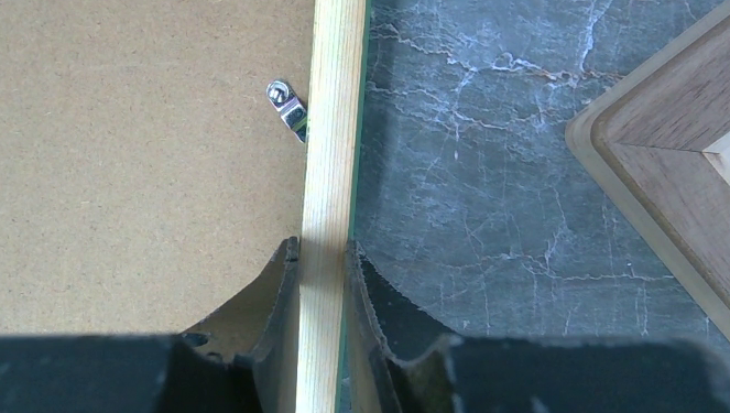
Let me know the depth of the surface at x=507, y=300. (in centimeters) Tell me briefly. The distance from the camera to the surface at x=507, y=300 is 17 centimeters.
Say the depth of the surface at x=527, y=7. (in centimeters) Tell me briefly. In camera coordinates, the surface at x=527, y=7 has a depth of 15 centimeters.
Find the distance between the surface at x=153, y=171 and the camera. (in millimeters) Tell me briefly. The z-distance from the camera to the surface at x=153, y=171 is 156 millimeters.
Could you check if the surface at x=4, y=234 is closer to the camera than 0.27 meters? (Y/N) Y.
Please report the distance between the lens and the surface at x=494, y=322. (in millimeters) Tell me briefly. From where the picture was taken, the surface at x=494, y=322 is about 167 millimeters away.
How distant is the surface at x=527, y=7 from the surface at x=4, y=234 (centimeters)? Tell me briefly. The 3D distance between the surface at x=4, y=234 and the surface at x=527, y=7 comes to 20 centimeters.
